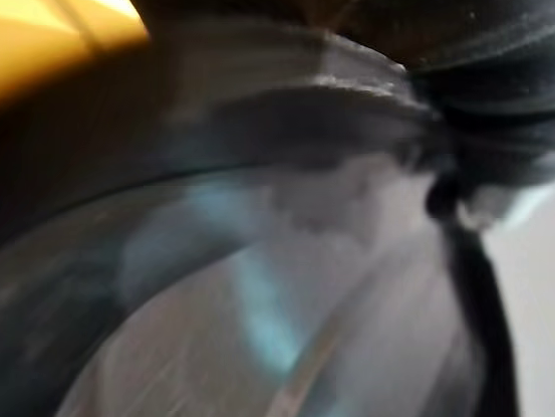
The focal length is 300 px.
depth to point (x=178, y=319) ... 68 mm
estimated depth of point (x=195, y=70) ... 69 mm
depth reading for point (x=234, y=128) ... 75 mm
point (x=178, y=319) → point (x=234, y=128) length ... 46 mm
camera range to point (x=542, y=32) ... 54 mm
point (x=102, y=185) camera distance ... 63 mm
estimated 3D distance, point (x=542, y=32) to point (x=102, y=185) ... 88 mm
